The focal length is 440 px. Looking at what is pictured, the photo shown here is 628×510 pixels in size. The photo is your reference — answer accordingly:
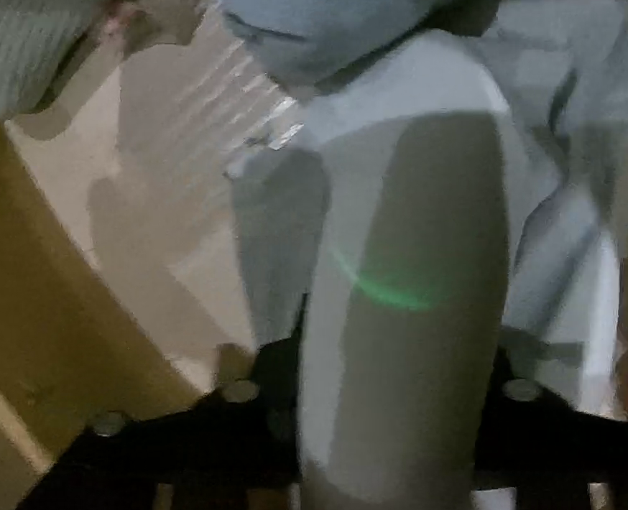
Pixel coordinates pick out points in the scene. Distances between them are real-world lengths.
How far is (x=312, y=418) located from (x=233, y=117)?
3.56 inches

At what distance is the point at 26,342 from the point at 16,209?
52 mm

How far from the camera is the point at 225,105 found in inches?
5.07

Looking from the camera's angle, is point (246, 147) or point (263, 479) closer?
point (263, 479)

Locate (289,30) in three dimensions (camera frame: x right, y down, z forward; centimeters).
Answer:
(-0.6, -4.7, 8.5)

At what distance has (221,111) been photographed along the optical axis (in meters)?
0.129

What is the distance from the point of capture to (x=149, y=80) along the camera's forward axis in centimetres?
13.0

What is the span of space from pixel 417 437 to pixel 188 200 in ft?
0.327

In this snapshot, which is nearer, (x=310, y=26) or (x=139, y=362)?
(x=310, y=26)

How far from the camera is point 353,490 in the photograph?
0.236 feet

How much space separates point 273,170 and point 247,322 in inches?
1.97

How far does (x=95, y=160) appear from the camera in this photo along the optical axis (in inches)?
5.45

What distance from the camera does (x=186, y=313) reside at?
147 millimetres

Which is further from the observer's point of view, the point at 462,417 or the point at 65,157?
the point at 65,157

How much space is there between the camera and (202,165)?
13.4cm

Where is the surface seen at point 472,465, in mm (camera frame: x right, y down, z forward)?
(27, 40, 72)

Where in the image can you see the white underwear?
(398, 209)

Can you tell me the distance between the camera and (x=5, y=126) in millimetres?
140
